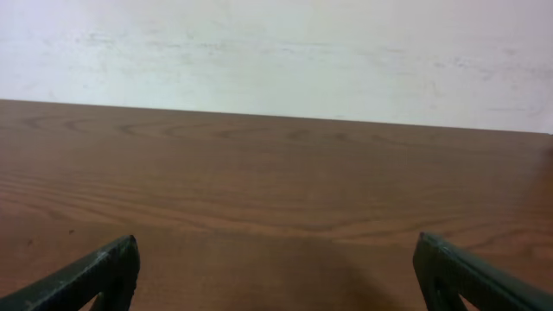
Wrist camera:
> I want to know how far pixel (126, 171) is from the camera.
0.415 m
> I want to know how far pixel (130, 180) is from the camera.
0.398 m
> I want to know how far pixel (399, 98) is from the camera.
0.564 m
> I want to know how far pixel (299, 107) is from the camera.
0.591 m
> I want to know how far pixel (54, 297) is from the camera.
0.061 m
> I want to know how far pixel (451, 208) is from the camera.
0.374 m
